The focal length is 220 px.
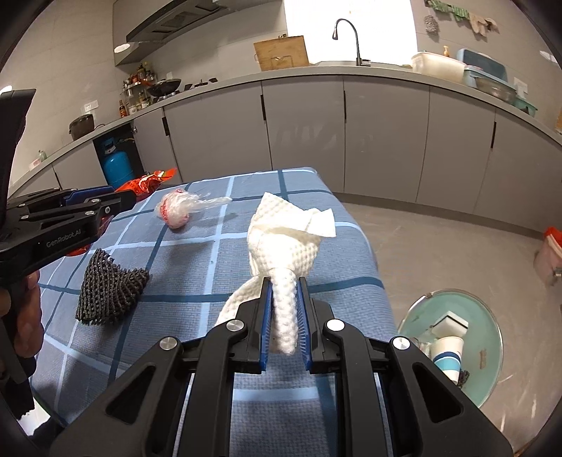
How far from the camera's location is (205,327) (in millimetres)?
190

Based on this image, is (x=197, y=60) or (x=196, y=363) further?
(x=197, y=60)

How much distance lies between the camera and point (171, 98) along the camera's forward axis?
3.712ft

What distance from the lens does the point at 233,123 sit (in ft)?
3.744

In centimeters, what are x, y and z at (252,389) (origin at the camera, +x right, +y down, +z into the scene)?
(-2.3, 12.5, 13.7)

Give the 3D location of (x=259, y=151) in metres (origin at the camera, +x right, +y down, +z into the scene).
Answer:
(-0.129, -0.466, 1.202)

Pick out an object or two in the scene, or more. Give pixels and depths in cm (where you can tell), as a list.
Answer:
- pale green round bin [481, 334]
- wrapper [148, 183]: 18.4 cm
- crumpled white paper towel [281, 243]: 12.5 cm

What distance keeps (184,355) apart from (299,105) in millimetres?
1125

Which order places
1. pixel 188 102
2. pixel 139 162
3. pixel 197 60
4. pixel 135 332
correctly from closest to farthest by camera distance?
1. pixel 135 332
2. pixel 188 102
3. pixel 197 60
4. pixel 139 162

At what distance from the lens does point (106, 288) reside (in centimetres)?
21.3

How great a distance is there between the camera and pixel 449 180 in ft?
2.863

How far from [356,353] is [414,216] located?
4.106 feet

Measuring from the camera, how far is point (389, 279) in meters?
0.784

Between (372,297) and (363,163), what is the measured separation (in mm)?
992

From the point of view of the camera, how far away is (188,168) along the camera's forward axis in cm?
147.5

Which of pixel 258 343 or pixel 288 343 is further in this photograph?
pixel 288 343

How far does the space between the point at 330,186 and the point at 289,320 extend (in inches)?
45.65

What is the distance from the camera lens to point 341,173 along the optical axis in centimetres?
111.4
